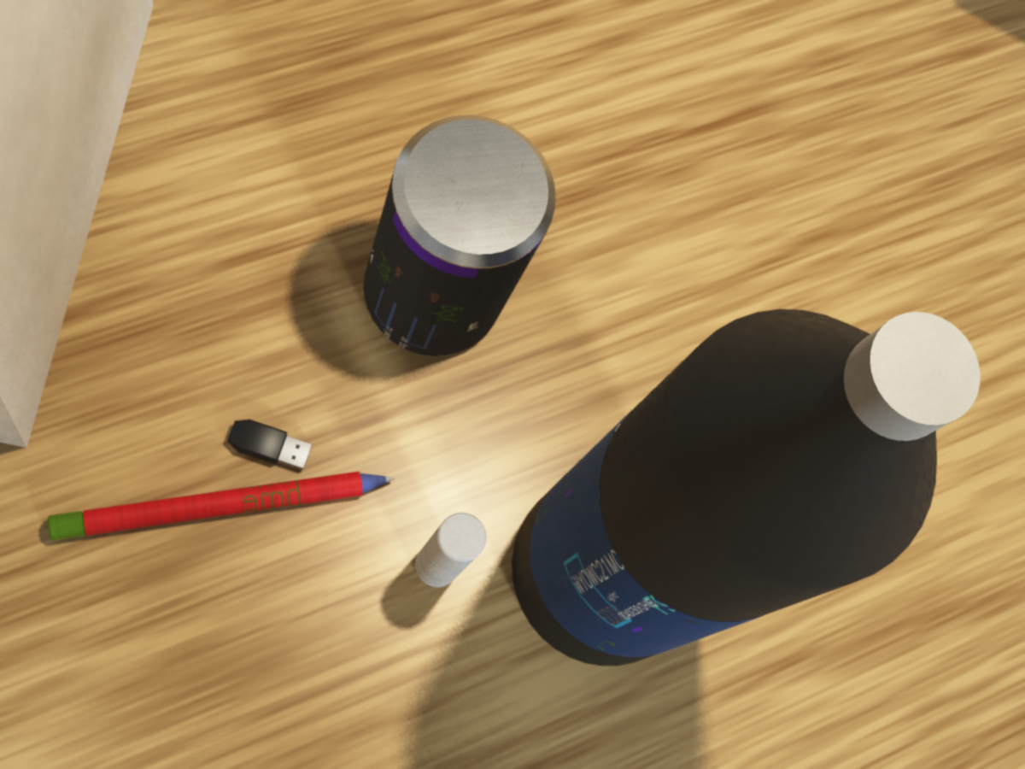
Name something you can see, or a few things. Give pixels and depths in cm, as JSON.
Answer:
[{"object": "USB stick", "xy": [268, 443], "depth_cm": 62.5}, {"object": "pen", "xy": [211, 504], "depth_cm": 60.9}]

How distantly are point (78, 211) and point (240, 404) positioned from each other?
4.31 inches

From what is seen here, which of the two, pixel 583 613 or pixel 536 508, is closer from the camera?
pixel 583 613

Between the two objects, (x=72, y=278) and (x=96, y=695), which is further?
(x=72, y=278)

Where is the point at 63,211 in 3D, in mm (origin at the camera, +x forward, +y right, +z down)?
(578, -184, -71)

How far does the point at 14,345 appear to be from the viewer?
1.778ft

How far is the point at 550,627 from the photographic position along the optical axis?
61.0 cm

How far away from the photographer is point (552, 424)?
66.3cm

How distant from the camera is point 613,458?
48.1cm

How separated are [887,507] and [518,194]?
0.727 ft

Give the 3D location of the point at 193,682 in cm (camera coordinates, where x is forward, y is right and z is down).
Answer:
(59.7, -13.5, 12.6)

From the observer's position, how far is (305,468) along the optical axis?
24.93 inches

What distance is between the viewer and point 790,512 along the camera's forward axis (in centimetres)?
39.6

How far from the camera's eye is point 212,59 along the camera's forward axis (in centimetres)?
68.2

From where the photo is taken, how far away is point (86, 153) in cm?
59.9

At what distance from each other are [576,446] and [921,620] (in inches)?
7.28

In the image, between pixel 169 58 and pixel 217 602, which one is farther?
pixel 169 58

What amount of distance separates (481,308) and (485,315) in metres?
0.016
